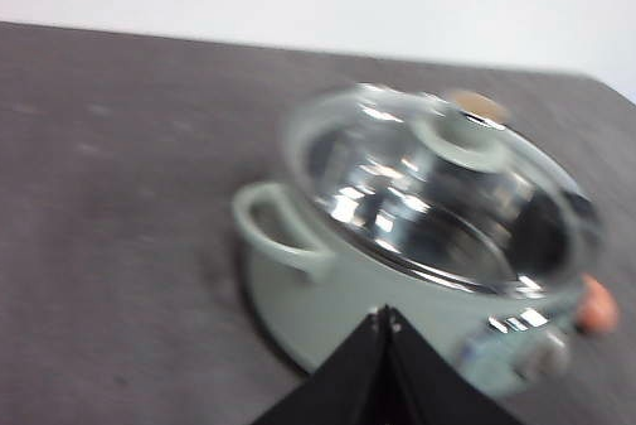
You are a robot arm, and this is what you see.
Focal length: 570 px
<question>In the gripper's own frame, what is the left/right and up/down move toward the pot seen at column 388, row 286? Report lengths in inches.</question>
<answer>0.1 inches right, then 3.1 inches down</answer>
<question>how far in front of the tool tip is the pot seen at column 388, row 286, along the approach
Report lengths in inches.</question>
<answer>approximately 6.7 inches</answer>
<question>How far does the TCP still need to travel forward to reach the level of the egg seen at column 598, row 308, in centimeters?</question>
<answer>approximately 34.2 centimeters</answer>
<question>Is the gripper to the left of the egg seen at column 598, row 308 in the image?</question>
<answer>yes</answer>
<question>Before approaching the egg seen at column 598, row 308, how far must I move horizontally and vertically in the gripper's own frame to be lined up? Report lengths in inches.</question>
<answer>7.6 inches right, then 7.5 inches down</answer>
